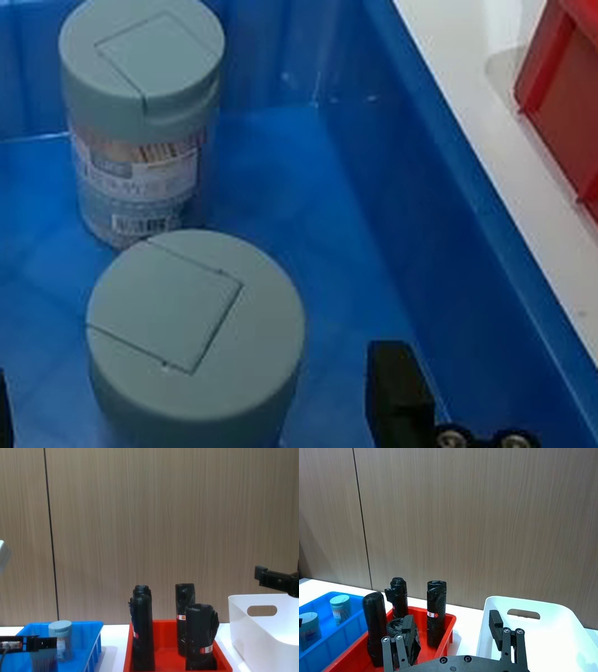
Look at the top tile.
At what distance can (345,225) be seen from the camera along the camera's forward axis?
0.32m

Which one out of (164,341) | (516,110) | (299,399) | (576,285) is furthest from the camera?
(516,110)

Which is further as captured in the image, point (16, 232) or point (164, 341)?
point (16, 232)

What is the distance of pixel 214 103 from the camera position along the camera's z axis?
0.26 meters

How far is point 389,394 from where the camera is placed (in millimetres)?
177

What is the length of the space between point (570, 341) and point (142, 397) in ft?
0.34

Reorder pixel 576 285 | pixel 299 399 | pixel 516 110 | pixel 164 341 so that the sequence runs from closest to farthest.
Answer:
pixel 164 341 → pixel 299 399 → pixel 576 285 → pixel 516 110

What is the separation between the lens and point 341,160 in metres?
0.34

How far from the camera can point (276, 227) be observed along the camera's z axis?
0.32m

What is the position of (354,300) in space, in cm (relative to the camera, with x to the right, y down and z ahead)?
(1.7, 2.5, 30.3)

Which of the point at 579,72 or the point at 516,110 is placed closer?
the point at 579,72

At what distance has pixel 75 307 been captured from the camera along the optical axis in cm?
28.5

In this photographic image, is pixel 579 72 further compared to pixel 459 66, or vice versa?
pixel 459 66

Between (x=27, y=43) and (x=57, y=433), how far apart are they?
0.13 m

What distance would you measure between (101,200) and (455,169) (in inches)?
4.19

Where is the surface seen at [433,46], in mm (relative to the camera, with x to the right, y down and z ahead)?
(58, -78, 392)

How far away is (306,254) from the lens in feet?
1.02

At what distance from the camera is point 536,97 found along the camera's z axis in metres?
0.36

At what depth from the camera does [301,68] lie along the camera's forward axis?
0.34 m

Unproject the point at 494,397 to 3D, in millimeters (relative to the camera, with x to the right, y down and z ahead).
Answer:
(50, 45, 253)

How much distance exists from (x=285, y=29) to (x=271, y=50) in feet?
0.03

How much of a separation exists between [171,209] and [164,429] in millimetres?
105

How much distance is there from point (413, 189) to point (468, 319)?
0.04 metres
